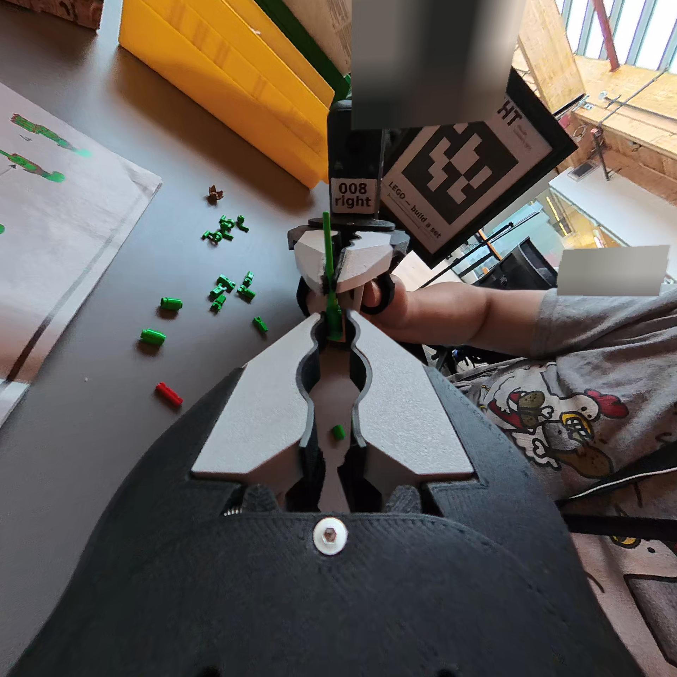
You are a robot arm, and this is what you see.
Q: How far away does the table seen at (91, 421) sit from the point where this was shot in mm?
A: Approximately 128 millimetres.
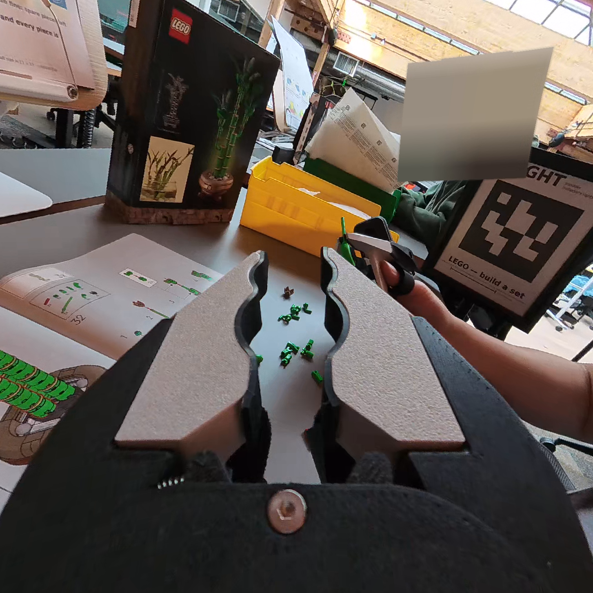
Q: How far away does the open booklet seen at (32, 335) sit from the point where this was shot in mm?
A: Approximately 240 millimetres.
